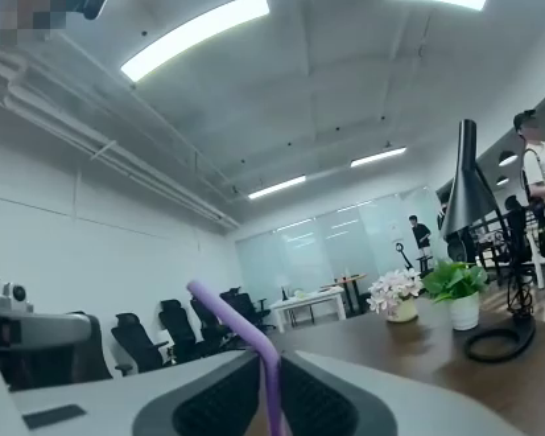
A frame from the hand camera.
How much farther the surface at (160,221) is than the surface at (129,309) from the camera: 1.23 metres.
